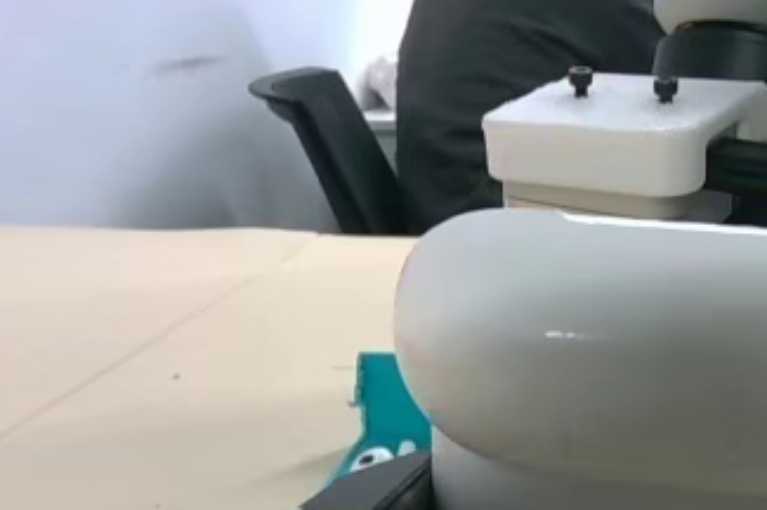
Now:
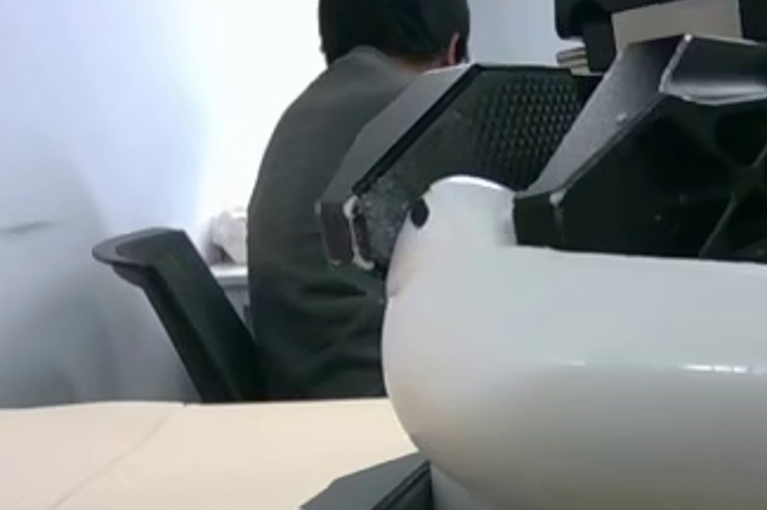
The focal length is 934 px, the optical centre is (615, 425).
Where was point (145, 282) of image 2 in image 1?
[294, 117]
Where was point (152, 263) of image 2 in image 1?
[302, 100]
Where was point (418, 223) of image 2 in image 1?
moved
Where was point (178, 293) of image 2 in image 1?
[325, 131]
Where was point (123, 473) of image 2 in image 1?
[256, 292]
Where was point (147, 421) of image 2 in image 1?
[284, 248]
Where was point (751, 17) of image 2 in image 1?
out of view
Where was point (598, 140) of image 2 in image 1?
moved
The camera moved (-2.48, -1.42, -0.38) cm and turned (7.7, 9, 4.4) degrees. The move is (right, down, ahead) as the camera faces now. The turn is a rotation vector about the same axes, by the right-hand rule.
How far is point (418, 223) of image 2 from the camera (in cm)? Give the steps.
Match in image 1: it moved, so can't triangulate
Estimated depth ≈ 8.7 cm
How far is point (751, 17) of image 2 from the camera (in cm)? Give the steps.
Match in image 1: out of view, so can't triangulate
Estimated depth ≈ 14.1 cm
